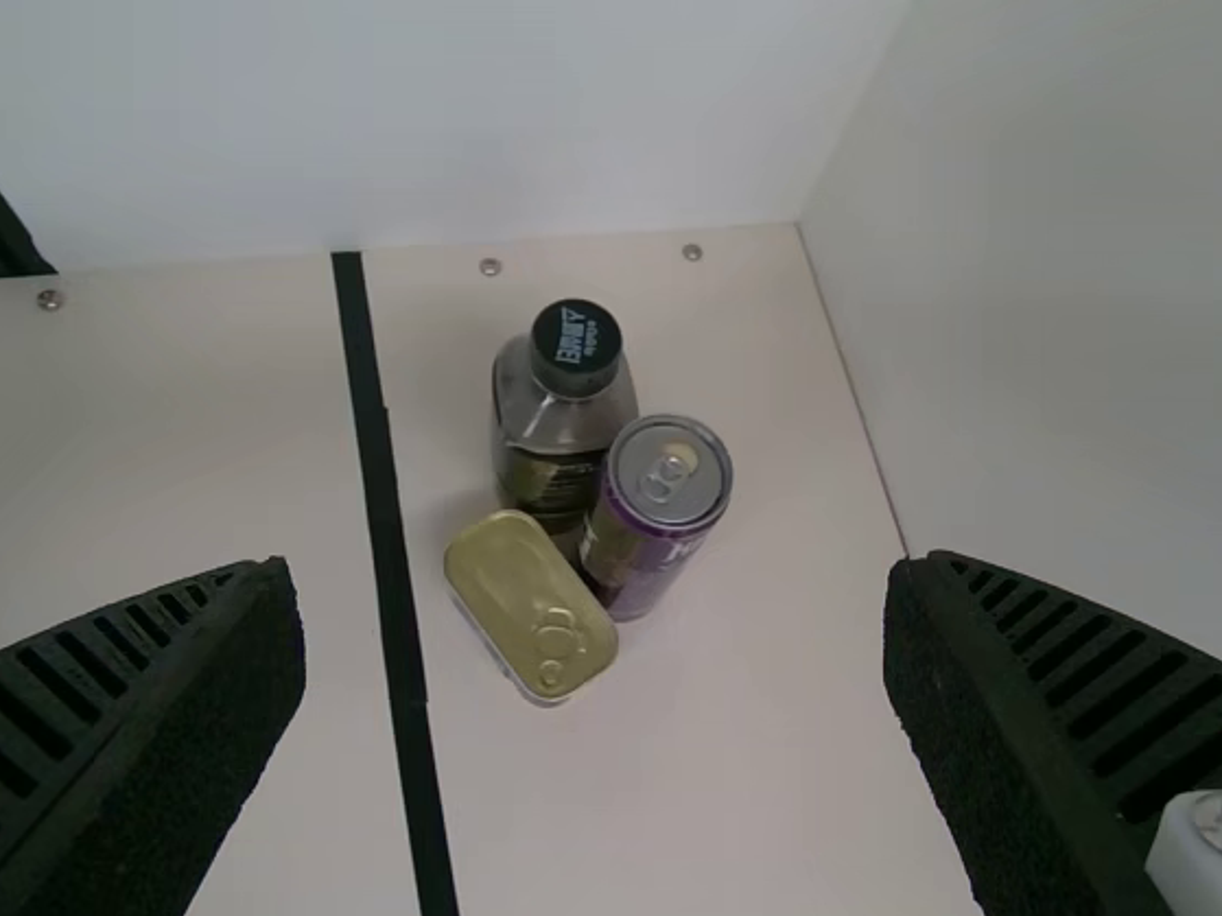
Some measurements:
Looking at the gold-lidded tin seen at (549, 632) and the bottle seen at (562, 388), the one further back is the gold-lidded tin.
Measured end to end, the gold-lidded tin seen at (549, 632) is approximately 98mm.
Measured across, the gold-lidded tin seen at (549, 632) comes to 56mm.
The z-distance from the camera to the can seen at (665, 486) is 363mm.
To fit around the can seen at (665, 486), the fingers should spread 49mm.
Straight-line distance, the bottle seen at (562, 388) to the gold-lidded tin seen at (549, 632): 133mm.
